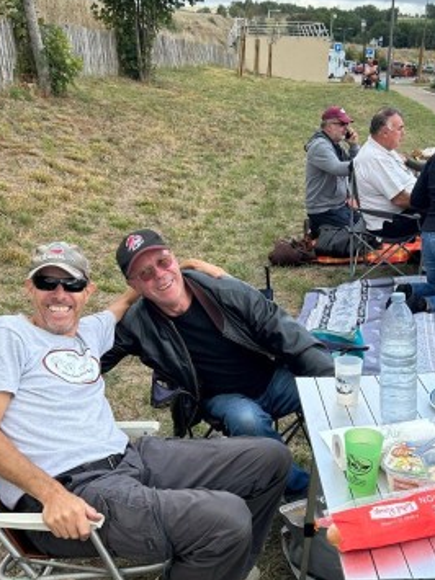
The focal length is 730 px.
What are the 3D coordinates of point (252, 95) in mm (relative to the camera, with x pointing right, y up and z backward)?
(1032, 5614, -21462)

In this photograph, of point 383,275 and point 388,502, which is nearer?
point 388,502

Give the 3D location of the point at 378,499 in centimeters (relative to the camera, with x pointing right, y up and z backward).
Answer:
(41, -54, -184)

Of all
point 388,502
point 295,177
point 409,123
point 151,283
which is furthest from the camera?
point 409,123

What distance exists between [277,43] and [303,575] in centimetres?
4218

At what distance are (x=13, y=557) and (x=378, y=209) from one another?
4.26m

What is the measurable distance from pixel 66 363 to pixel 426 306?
132 inches

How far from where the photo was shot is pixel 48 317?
2.50 meters

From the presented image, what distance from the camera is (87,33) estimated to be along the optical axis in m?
16.6

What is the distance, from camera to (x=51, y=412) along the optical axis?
7.76 ft

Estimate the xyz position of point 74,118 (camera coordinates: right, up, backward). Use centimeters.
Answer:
(-219, 263, -1161)

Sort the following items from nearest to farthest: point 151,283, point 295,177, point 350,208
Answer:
point 151,283
point 350,208
point 295,177

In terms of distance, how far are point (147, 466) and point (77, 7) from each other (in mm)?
19299

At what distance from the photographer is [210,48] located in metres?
31.3

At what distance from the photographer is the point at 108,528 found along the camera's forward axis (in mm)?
2185

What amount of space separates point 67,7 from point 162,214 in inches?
524

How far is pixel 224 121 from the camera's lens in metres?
15.4

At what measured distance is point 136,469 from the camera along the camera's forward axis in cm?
245

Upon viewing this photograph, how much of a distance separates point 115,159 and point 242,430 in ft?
25.4

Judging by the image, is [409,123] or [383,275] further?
[409,123]

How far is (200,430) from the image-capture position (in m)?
3.80

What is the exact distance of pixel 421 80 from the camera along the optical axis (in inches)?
1604
